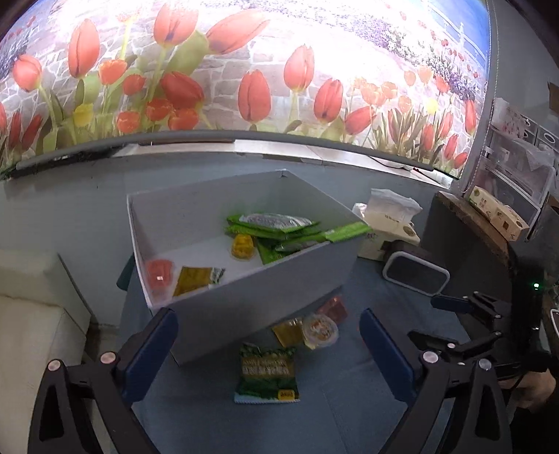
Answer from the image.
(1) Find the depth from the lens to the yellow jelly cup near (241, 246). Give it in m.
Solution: 0.366m.
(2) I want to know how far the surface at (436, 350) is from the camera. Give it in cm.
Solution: 13.7cm.
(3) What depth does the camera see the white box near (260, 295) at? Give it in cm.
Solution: 21.5cm.
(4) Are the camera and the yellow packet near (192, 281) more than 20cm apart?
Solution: Yep.
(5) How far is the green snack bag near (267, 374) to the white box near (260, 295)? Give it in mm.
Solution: 90mm.
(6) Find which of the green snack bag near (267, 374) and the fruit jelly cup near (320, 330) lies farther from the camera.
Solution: The fruit jelly cup.
